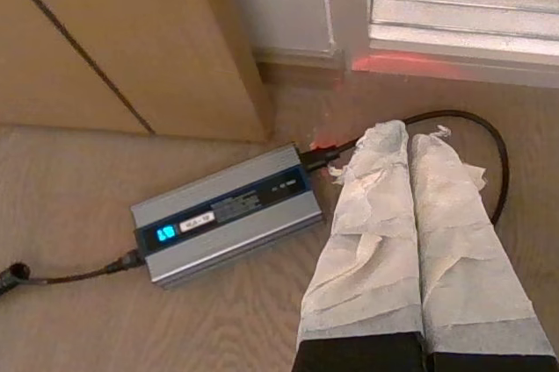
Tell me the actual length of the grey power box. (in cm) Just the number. 22.3
